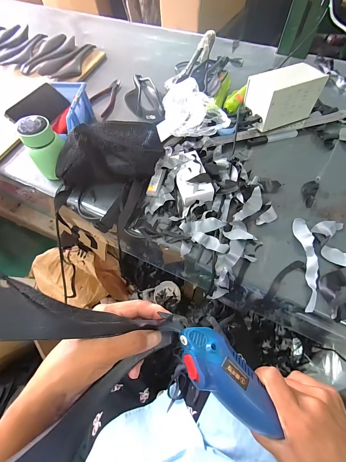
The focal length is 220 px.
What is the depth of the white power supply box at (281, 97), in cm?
52.4
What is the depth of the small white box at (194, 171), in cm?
47.4
